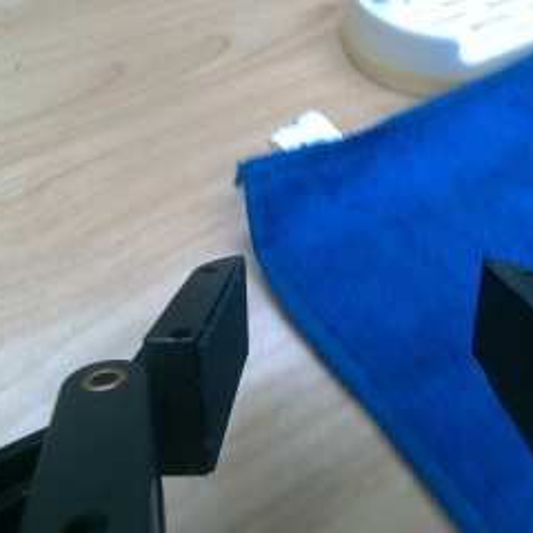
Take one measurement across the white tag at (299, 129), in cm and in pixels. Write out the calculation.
Real size: about 2.2 cm
Endpoints: (271, 136), (331, 123)
Size in pixels = sqrt((331 - 271)^2 + (136 - 123)^2) = 61 px
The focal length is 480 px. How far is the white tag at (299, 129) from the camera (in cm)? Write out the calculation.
Distance from the camera = focal length * real size / size in pixels = 480 * 2.2 / 61 = 17.3 cm
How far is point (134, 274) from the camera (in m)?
0.137
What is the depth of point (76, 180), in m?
0.153
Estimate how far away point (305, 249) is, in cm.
13.9
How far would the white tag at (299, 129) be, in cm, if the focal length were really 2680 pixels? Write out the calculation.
Distance from the camera = focal length * real size / size in pixels = 2680 * 2.2 / 61 = 96.7 cm
